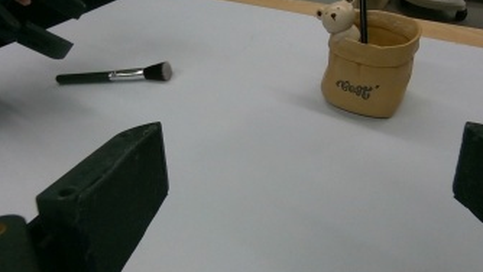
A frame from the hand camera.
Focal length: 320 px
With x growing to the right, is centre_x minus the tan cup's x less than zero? yes
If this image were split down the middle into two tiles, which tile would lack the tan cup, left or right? left
